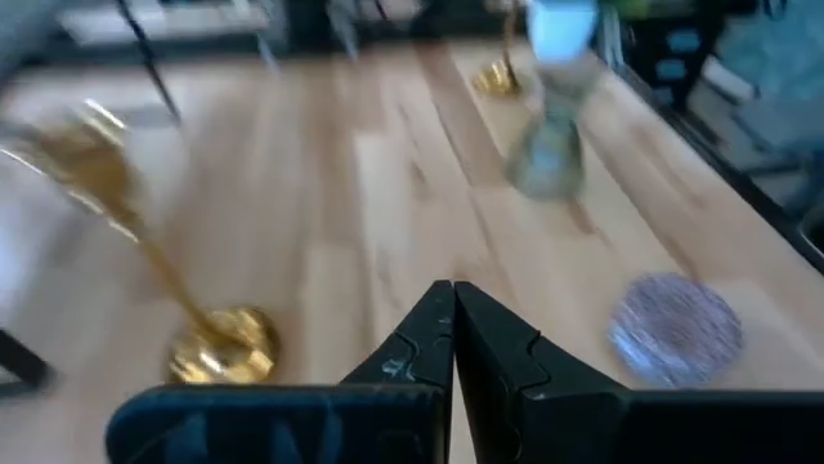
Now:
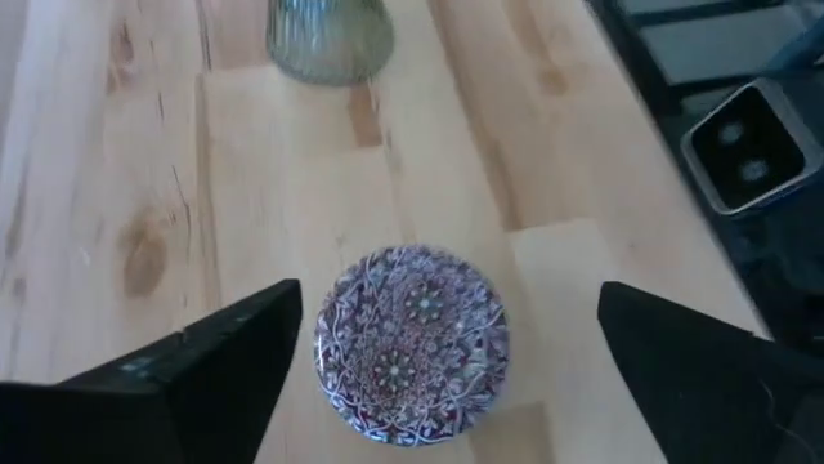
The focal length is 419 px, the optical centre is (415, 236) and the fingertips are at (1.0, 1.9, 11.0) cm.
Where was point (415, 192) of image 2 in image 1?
[627, 260]
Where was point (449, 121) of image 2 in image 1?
[635, 222]
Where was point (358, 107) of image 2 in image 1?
[575, 213]
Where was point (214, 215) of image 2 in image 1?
[506, 273]
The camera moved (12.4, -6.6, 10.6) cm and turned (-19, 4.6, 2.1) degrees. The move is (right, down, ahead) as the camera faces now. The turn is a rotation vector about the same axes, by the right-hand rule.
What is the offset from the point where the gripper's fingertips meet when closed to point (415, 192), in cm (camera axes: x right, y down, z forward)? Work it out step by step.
Match in image 1: (627, 260)
Lens distortion: small
Without the rotation = (627, 260) rotated by (19, -4.6, -2.1) degrees = (592, 112)
Shift in x = 592 - 415 = 177 px
Pixels from centre = 592 - 415 = 177 px
Depth = (focal length * move right - pixels from centre * move ahead) / shift = (419 * 12.4 - 177 * 10.6) / 177 = (5195.6 - 1876.2) / 177 = 3319.4 / 177 = 18.8 cm
Right of the camera = (x - centre x) * depth / focal length = (415 - 415) * 18.8 / 419 = 0.0 cm
Down from the camera = (y - centre y) * depth / focal length = (192 - 236) * 18.8 / 419 = -2.0 cm
Offset = (right, down, depth) - fingertips = (0.0, -2.0, 18.8) - (1.0, 1.9, 11.0) = (-1.0, -3.9, 7.8) cm
If I closed now, would that point be between the fingertips? no
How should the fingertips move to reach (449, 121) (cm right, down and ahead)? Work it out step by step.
Match in image 1: (635, 222)
Lens distortion: small
Without the rotation = (635, 222) rotated by (19, -4.6, -2.1) degrees = (604, 71)
Shift in x = 604 - 449 = 155 px
Pixels from centre = 604 - 415 = 189 px
Depth = (focal length * move right - pixels from centre * move ahead) / shift = (419 * 12.4 - 189 * 10.6) / 155 = (5195.6 - 2003.4) / 155 = 3192.2 / 155 = 20.6 cm
Right of the camera = (x - centre x) * depth / focal length = (449 - 415) * 20.6 / 419 = 1.7 cm
Down from the camera = (y - centre y) * depth / focal length = (121 - 236) * 20.6 / 419 = -5.7 cm
Offset = (right, down, depth) - fingertips = (1.7, -5.7, 20.6) - (1.0, 1.9, 11.0) = (0.7, -7.6, 9.6) cm
If I closed now, would that point be between the fingertips? no
